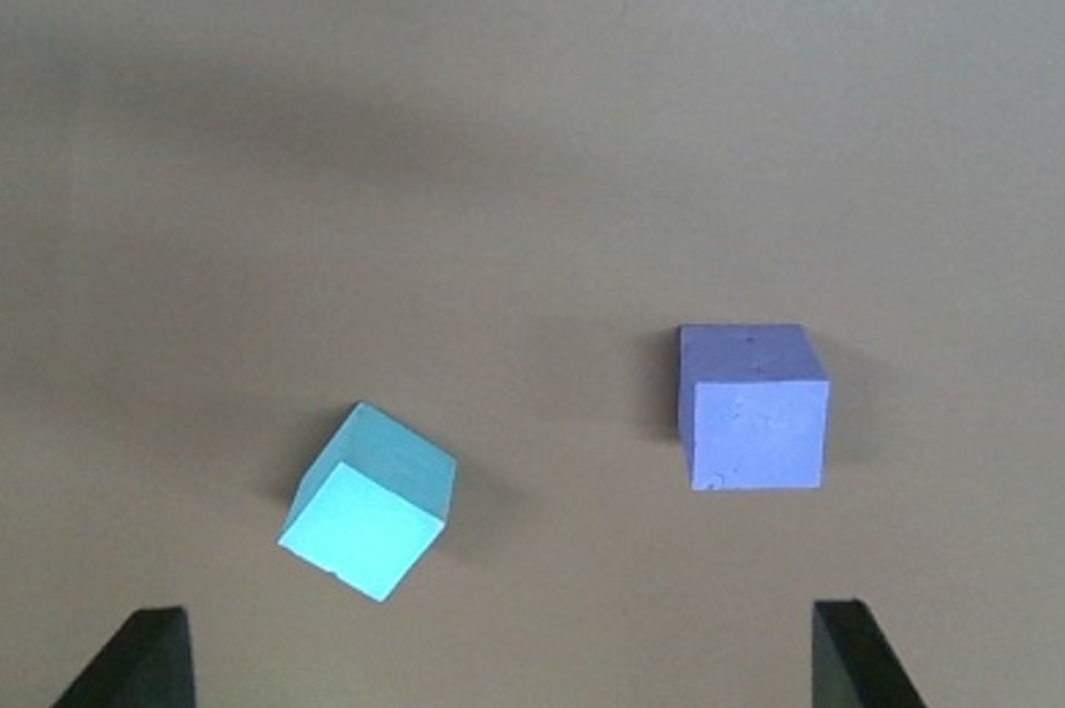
- How broad is the purple block at (753, 385)? Roughly is fine.
- 0.07 meters.
- At what distance from the camera does the purple block at (753, 385) appear? Roughly is fine.
- 0.48 meters.
- How far is the light blue block at (371, 502) from me, looking through this camera? Roughly is fine.
- 0.51 meters.
- I'd like to know the distance between the light blue block at (371, 502) and the purple block at (753, 385). Roughly is fine.
- 0.19 meters.
